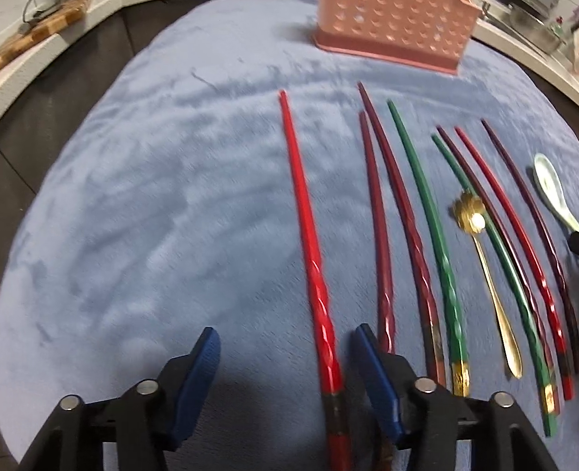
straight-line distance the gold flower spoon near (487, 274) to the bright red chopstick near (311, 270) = 112 mm
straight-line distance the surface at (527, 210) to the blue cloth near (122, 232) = 288 mm
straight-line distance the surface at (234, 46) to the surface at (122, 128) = 161 mm
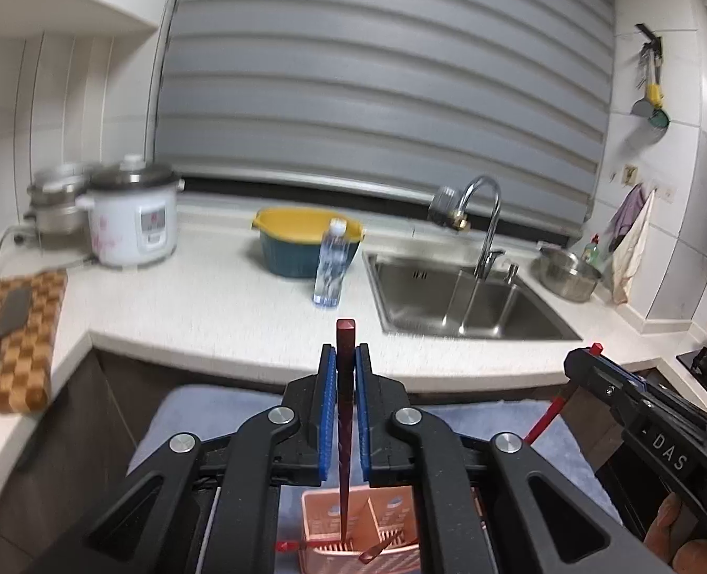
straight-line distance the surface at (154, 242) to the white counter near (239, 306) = 274 mm
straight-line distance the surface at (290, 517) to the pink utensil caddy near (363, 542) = 108 mm
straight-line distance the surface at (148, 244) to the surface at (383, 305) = 562 mm
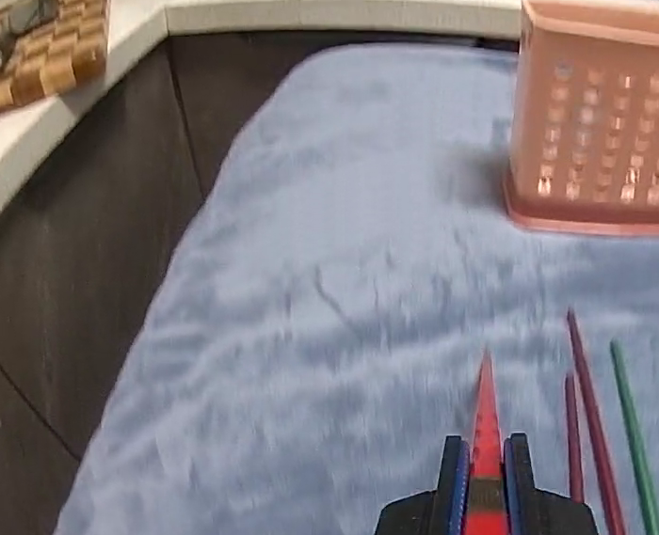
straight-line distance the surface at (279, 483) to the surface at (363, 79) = 420 mm
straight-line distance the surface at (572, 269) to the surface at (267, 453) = 215 mm
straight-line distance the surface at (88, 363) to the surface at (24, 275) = 148 mm
